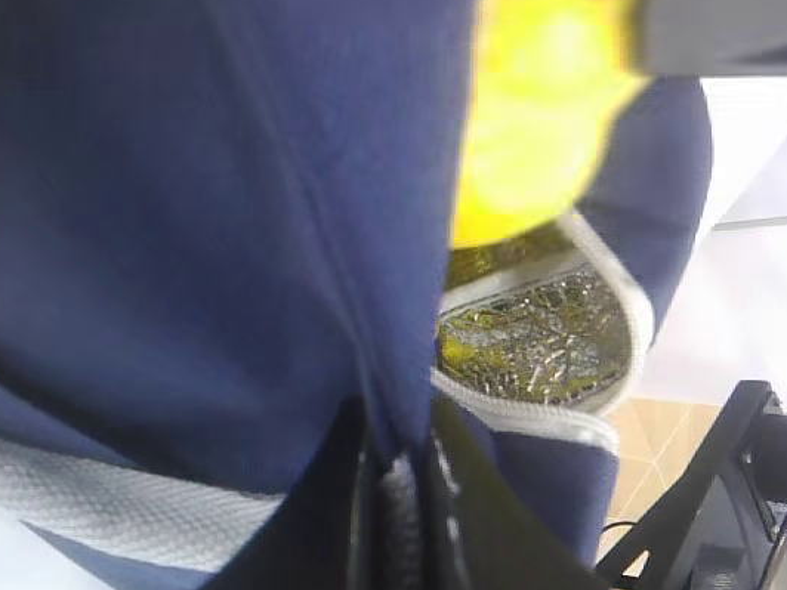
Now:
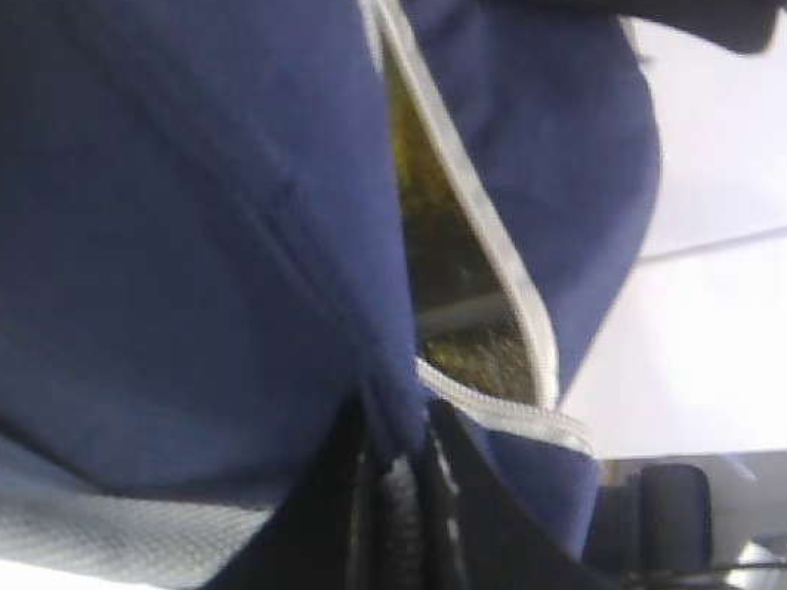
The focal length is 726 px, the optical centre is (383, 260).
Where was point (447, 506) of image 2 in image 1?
on the gripper
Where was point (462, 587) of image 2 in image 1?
on the gripper
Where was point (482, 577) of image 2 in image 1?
on the gripper
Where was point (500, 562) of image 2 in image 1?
on the gripper
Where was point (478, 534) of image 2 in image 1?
on the gripper
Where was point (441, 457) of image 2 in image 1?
on the gripper
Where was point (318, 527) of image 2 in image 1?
on the gripper
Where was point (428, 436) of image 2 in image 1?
on the gripper
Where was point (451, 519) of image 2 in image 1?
on the gripper
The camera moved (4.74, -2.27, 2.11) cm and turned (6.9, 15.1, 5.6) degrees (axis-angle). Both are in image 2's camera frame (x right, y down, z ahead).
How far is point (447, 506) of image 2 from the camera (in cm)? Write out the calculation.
Same point in image 1: it moves with the camera, so can't triangulate
Depth ≈ 8.5 cm
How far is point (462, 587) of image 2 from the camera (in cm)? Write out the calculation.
Same point in image 1: it moves with the camera, so can't triangulate
Depth ≈ 6.9 cm
